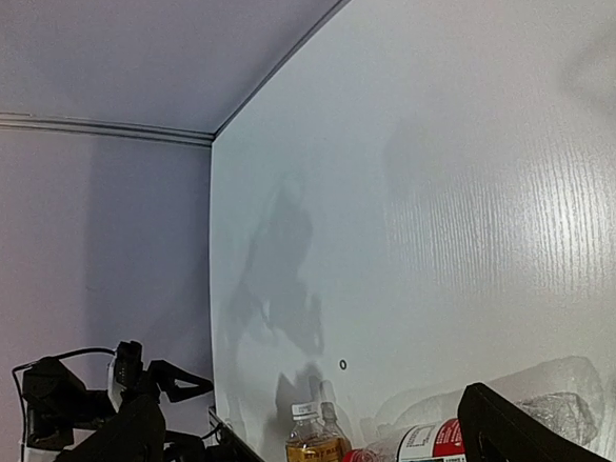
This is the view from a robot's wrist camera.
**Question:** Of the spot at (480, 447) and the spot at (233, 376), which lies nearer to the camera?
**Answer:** The spot at (480, 447) is in front.

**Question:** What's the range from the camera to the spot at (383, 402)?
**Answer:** Depth: 0.345 m.

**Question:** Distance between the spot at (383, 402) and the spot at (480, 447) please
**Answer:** roughly 0.296 m

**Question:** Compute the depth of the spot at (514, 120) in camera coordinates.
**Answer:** Roughly 0.236 m.

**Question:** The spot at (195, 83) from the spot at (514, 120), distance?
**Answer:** Somewhere around 0.662 m.

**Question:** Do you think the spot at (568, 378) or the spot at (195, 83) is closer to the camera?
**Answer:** Going with the spot at (568, 378).

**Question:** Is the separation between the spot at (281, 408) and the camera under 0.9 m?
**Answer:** yes

